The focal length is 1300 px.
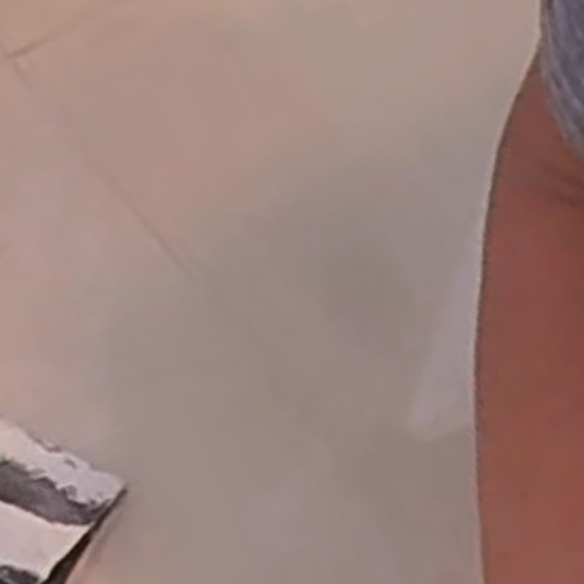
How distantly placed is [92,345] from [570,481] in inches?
9.51

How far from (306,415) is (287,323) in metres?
0.045

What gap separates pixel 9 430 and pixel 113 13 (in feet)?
0.712

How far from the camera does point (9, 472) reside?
0.481m

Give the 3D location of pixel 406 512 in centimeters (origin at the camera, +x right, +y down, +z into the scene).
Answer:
(4.4, 8.5, 49.7)

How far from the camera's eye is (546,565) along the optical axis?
0.350 meters

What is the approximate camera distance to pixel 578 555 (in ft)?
1.130

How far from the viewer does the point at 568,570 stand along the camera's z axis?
34.5 cm

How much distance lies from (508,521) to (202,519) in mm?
160

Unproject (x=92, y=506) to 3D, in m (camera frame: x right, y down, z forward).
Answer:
(-0.074, 0.080, 0.478)

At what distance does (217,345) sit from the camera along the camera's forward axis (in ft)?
1.769

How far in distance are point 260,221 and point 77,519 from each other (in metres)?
0.168

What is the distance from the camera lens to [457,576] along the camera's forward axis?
483 millimetres

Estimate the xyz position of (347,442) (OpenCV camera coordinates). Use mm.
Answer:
(22, 60, 515)

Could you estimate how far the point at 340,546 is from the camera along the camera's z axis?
49.0cm

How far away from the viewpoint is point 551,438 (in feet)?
1.170

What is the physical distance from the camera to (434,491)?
1.644 ft
